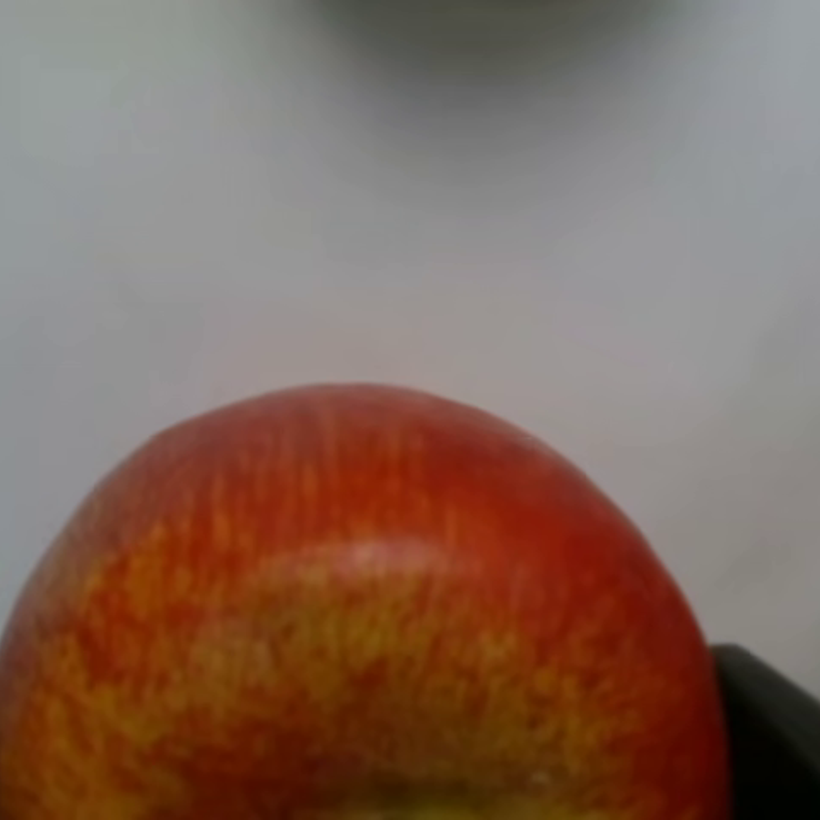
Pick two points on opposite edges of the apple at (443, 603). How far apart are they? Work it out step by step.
True span ≈ 6.3 cm
Edges: (19, 603), (682, 603)
Apparent span = 682 - 19 = 663 px
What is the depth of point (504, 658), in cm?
8.7
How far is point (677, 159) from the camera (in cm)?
14.3
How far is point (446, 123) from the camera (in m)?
0.140
